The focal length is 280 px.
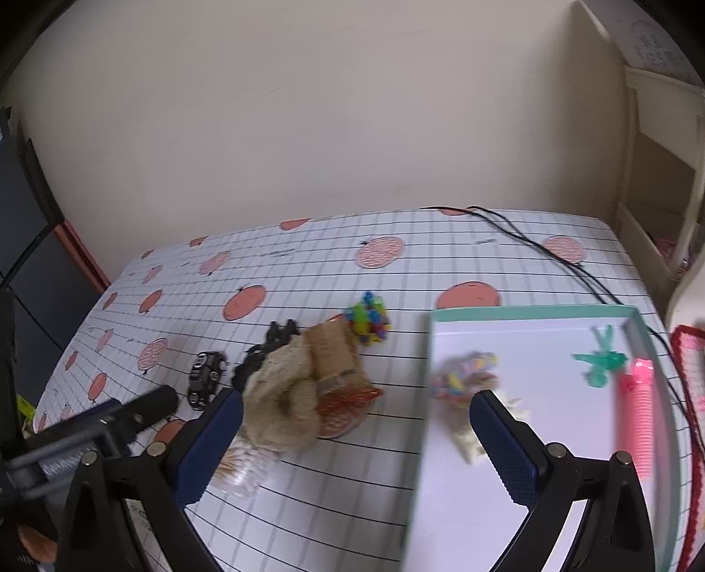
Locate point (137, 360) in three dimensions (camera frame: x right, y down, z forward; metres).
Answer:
(-0.352, 0.112, 0.343)

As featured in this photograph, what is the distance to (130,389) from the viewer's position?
0.978 ft

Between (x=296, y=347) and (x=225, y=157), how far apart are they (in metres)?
0.503

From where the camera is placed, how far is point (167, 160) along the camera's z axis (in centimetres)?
55.7

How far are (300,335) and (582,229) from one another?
420mm

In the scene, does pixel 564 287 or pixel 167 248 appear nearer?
pixel 564 287

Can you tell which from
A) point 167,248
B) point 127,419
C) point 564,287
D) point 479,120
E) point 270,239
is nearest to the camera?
point 127,419

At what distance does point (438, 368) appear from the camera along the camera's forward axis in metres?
0.224

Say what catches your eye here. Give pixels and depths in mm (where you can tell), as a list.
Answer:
- teal-rimmed tray [521,313]: 216 mm
- pink comb [636,420]

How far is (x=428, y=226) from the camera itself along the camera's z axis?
1.280ft

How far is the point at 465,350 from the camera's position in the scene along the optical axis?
0.749 ft

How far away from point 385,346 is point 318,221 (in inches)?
11.73

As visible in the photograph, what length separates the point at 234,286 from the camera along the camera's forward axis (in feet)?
1.327

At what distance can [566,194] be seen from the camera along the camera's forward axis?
0.376 meters

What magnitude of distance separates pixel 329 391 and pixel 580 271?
31.7cm

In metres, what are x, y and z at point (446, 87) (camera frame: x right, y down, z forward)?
(0.144, -0.315, 0.337)

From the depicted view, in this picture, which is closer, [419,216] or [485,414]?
[485,414]

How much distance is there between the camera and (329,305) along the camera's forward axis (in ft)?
1.049
